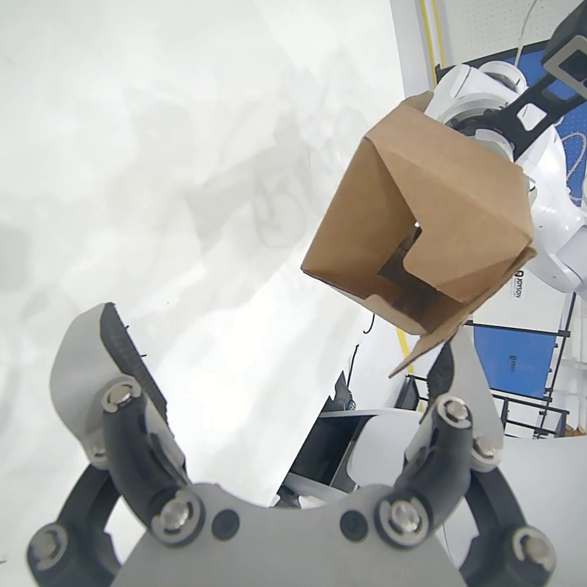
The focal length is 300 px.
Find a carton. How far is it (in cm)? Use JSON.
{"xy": [426, 227], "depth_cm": 12.7}
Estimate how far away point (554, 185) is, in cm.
32.5
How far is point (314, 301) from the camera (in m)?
0.398
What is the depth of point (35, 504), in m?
0.171
